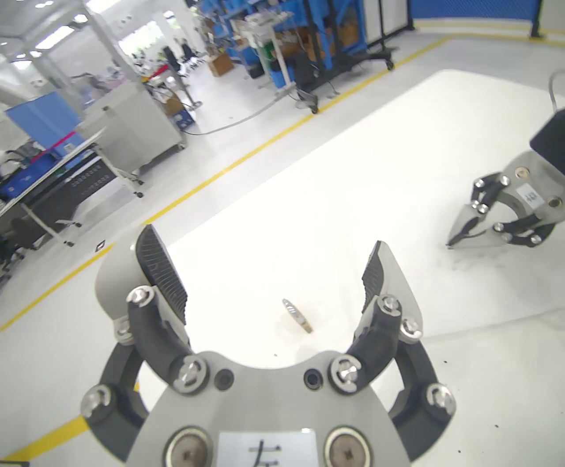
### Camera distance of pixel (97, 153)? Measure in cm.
around 220.9 centimeters

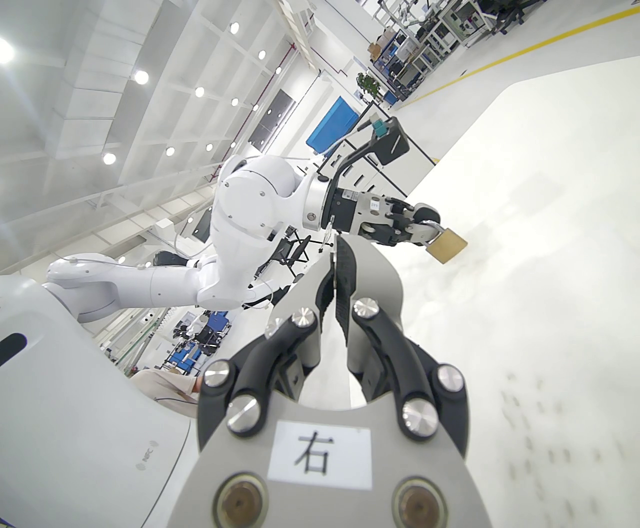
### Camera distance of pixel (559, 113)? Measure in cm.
around 31.2 centimeters

